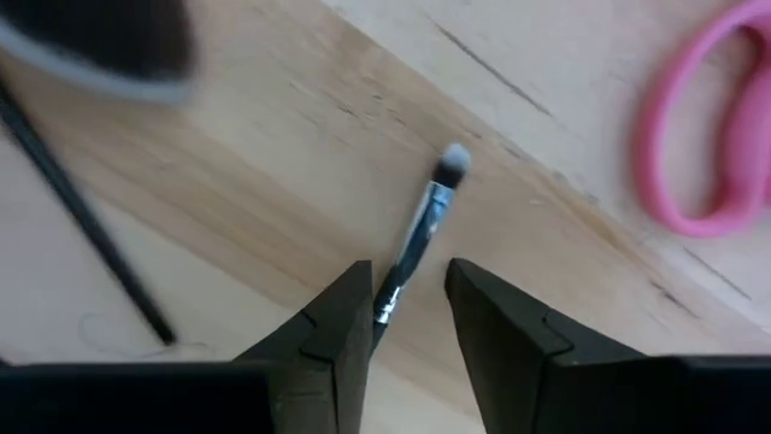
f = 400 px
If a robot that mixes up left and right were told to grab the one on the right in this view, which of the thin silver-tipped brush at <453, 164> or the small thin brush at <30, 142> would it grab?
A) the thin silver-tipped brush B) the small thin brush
B
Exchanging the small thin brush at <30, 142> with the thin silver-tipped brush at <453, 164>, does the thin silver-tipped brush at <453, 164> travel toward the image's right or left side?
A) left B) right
A
